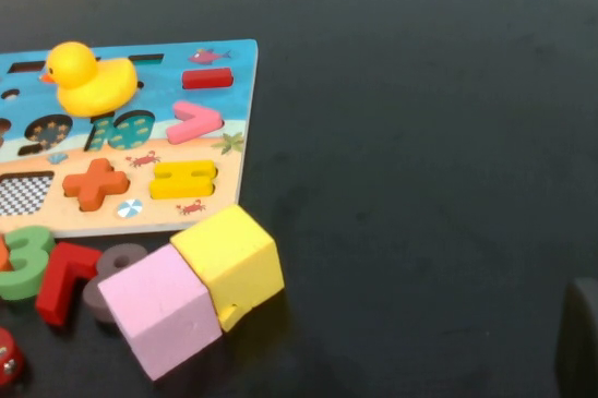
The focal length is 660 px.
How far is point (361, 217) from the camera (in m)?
0.35
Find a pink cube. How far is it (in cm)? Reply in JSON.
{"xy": [164, 310], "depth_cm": 27.2}
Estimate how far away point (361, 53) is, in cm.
45.8
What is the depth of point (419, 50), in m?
0.46
